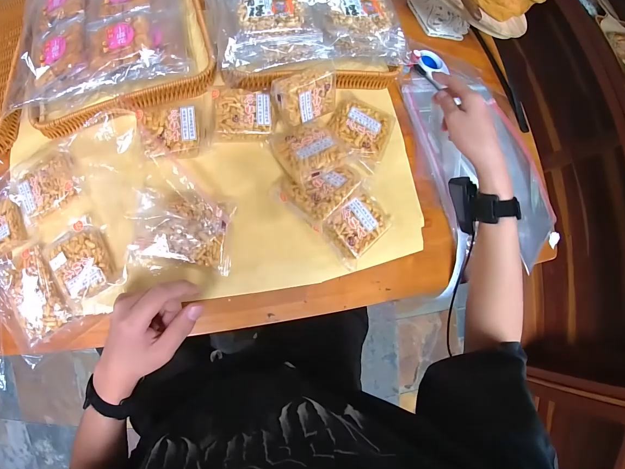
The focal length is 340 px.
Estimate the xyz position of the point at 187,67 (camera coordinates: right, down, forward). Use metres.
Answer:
(-0.139, -0.203, 0.344)

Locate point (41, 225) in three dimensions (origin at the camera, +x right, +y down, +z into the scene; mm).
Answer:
(-325, -20, 310)

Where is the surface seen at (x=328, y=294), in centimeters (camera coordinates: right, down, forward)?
(1.9, 7.2, 39.9)

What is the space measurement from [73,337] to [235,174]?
0.923 ft

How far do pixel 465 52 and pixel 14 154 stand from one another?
0.769 m

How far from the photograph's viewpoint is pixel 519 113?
52.7 centimetres

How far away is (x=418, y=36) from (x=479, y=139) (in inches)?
11.48

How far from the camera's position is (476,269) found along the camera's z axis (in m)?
0.398

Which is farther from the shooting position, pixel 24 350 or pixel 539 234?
pixel 539 234

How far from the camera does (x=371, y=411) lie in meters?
0.322

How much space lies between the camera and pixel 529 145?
0.525 metres

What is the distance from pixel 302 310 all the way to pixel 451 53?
52.5 centimetres

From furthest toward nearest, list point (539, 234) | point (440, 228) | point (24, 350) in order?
point (539, 234)
point (440, 228)
point (24, 350)

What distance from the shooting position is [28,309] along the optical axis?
27.8 centimetres

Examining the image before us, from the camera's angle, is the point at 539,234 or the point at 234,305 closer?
the point at 234,305

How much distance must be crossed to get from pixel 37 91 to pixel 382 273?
1.645 feet

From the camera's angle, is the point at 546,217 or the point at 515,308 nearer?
the point at 515,308

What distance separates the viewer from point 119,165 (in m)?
0.342

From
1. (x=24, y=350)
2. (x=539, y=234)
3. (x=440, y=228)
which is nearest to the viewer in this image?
(x=24, y=350)

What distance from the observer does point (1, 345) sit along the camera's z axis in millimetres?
267

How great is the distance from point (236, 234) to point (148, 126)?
0.545 ft

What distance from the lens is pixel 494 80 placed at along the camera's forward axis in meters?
0.540

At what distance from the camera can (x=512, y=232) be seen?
356 millimetres
